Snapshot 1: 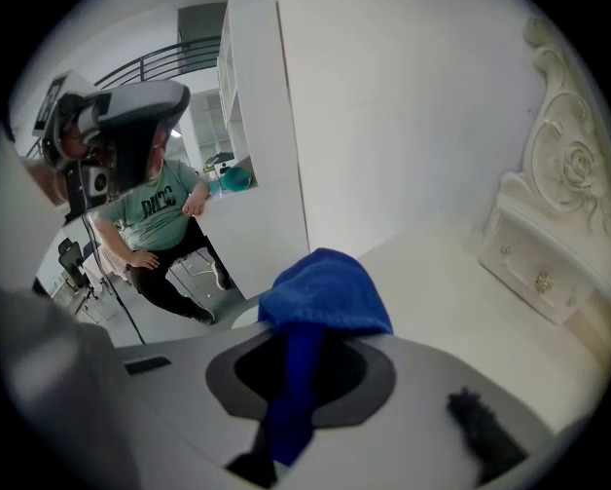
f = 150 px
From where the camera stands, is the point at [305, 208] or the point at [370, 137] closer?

the point at [370, 137]

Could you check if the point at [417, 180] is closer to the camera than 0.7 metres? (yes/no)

yes

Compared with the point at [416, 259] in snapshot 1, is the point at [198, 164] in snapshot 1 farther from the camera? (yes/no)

yes

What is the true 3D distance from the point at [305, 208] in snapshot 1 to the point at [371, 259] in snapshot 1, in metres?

about 0.778 metres

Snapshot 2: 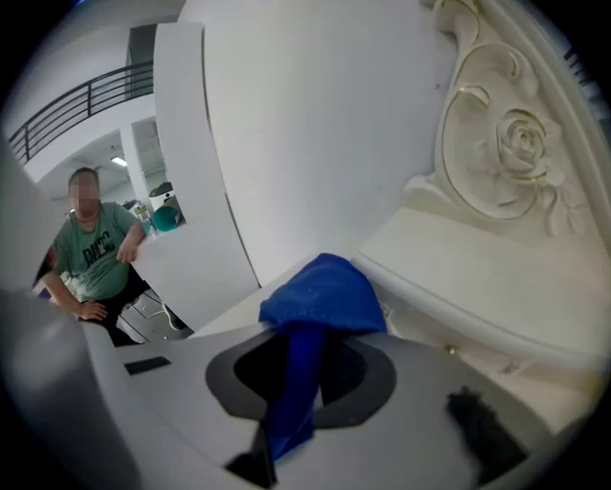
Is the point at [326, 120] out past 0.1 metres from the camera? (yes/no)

yes

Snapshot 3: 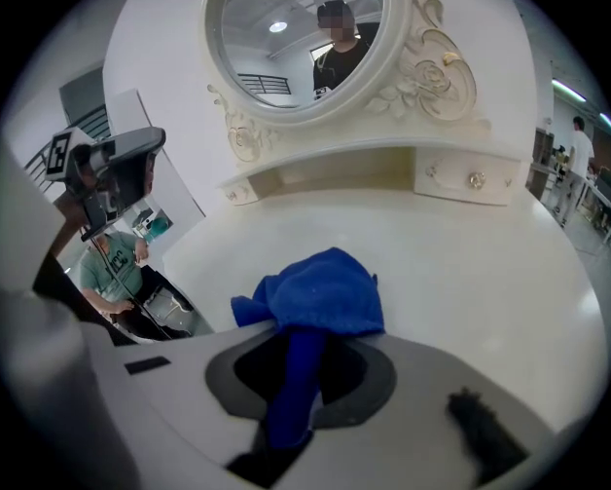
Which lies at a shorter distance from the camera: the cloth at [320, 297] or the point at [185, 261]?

the cloth at [320, 297]

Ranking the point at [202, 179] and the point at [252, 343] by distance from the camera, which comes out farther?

the point at [202, 179]

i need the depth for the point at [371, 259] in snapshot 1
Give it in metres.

about 0.179 metres

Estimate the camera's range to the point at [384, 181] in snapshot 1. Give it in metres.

about 0.375 metres

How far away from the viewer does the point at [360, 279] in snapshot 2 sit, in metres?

about 0.102 metres

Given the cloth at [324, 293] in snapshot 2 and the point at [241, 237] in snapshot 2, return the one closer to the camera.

the cloth at [324, 293] in snapshot 2

